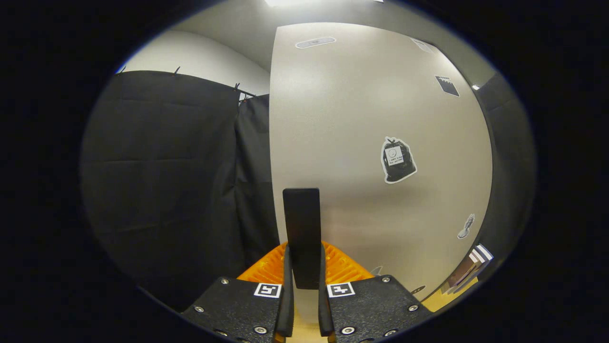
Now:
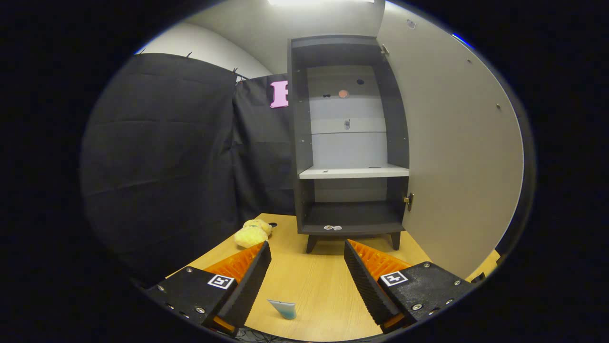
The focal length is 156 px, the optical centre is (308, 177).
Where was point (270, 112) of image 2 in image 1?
hidden
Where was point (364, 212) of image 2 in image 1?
hidden
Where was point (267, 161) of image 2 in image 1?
[269, 198]
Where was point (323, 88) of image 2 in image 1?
hidden
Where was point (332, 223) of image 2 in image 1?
hidden
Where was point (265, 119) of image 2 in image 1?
[267, 153]
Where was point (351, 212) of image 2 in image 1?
hidden
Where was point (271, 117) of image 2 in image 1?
hidden
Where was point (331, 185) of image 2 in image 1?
hidden
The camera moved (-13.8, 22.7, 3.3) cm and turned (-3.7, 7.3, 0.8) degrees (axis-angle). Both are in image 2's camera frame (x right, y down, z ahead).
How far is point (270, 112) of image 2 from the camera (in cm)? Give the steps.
In image 1: hidden, so can't triangulate
Estimated depth ≈ 108.2 cm
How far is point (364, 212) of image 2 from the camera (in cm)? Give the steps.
In image 1: hidden, so can't triangulate
Estimated depth ≈ 52.1 cm
